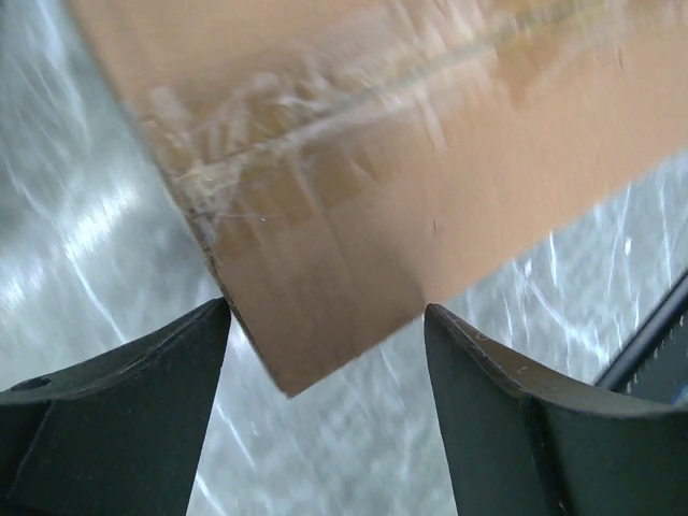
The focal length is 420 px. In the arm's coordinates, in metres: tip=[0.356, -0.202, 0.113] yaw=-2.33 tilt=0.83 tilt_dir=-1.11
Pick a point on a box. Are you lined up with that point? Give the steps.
Box: pixel (359, 155)
Going straight down, the gripper lands at: (325, 310)
Error right in the picture ≈ 0.008 m
Error up in the picture ≈ 0.054 m
Picture right, in the arm's axes = (cos(yaw), sin(yaw)) = (cos(-2.33), sin(-2.33)) = (-0.688, -0.725)
Picture up, in the arm's axes = (-sin(yaw), cos(yaw)) = (0.725, -0.688)
Move = error right × picture right + error up × picture up = 0.008 × (-0.688, -0.725) + 0.054 × (0.725, -0.688) = (0.034, -0.043) m
Target = tip + move = (0.356, -0.202) + (0.034, -0.043) = (0.390, -0.245) m
Length of the move = √(0.034² + (-0.043)²) = 0.055 m
Lined up (within 0.02 m)? 0.055 ≥ 0.02, so no
